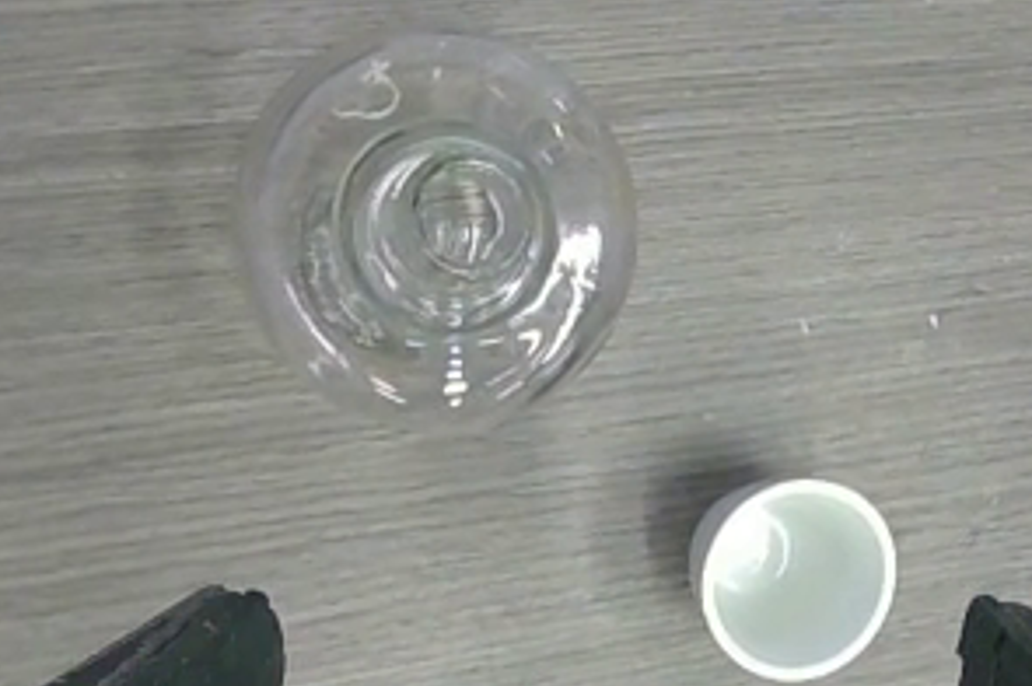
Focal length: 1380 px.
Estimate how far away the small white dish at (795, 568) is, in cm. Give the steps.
Real span ~ 4.4 cm
Edge pixels: (792, 481), (792, 680)
Apparent span = 680 - 481 = 199 px
Distance = focal length * real span / apparent span = 1380 * 4.4 / 199 = 30.5 cm
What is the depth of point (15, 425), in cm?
29.4
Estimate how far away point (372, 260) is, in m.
0.249
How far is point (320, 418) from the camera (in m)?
0.310
